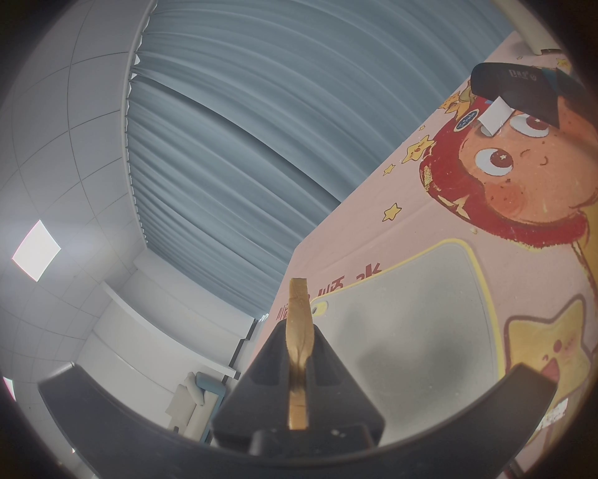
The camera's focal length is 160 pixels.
What's the front-to-back distance from pixel x=402, y=118 to pixel x=202, y=277, relative to the camera? Answer in m. Answer: 1.89 metres
Report the depth value at pixel x=400, y=304. Answer in m. Answer: 0.13 metres
Could you estimate how far pixel x=361, y=222 is from the camera? Answer in m. Answer: 0.31 metres
What's the range from the camera to pixel x=214, y=255? Answer in m. Answer: 1.87 metres
